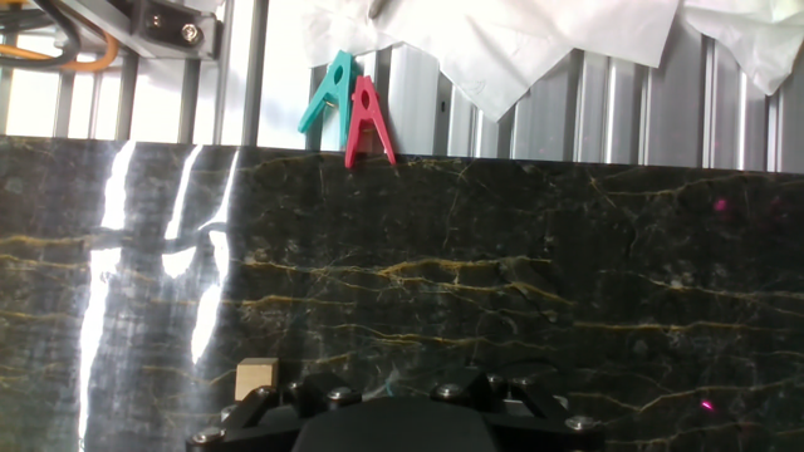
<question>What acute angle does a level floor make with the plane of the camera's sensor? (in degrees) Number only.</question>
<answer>4</answer>
